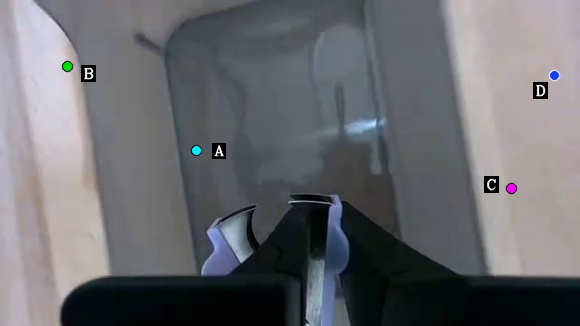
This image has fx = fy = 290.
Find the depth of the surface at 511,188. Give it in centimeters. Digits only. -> 15.0
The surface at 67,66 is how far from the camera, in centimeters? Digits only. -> 19.2
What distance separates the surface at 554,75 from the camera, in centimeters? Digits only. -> 14.5
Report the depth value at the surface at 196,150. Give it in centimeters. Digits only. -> 17.8
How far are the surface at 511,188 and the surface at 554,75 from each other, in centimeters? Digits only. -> 6.0
